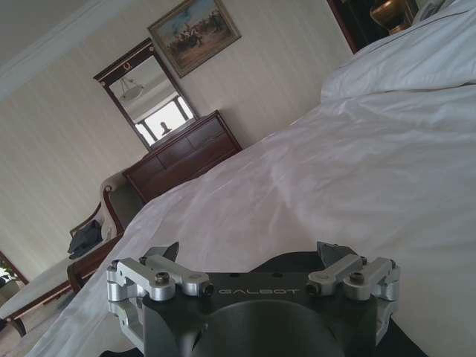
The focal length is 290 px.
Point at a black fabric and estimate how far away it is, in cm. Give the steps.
Location: (88, 237)
Endpoints: (67, 251), (100, 229)
Apparent span = sqrt((100 - 67)^2 + (251 - 229)^2) = 40 px
True span ≈ 43.0 cm
Distance = focal length * true span / apparent span = 290 * 43.0 / 40 = 311.8 cm
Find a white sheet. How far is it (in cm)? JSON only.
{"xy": [372, 174], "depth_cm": 44.3}
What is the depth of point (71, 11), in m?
2.887
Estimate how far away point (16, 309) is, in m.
2.937
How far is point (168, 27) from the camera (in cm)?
306.2
